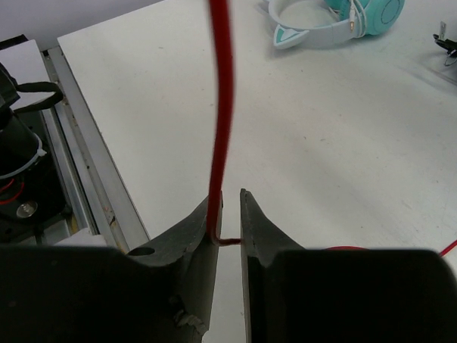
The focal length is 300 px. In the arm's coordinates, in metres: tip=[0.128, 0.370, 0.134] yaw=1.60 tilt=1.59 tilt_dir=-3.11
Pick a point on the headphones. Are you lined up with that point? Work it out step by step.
Headphones: at (367, 5)
Going straight down, the gripper lands at: (247, 280)
Gap right in the image ≈ 0.164 m
Gap up in the image ≈ 0.323 m
Image right, in the arm's axes = (cos(yaw), sin(yaw)) = (cos(1.60), sin(1.60)) = (-0.029, 1.000)
Image up, in the arm's axes = (-sin(yaw), cos(yaw)) = (-1.000, -0.029)
Move = gap right × image right + gap up × image up = 0.164 × (-0.029, 1.000) + 0.323 × (-1.000, -0.029) = (-0.328, 0.155) m
Goal = tip + move = (0.128, 0.370) + (-0.328, 0.155) = (-0.200, 0.525) m
Distance to move = √((-0.328)² + 0.155²) = 0.363 m
Lined up (within 0.02 m)? 0.363 ≥ 0.02, so no
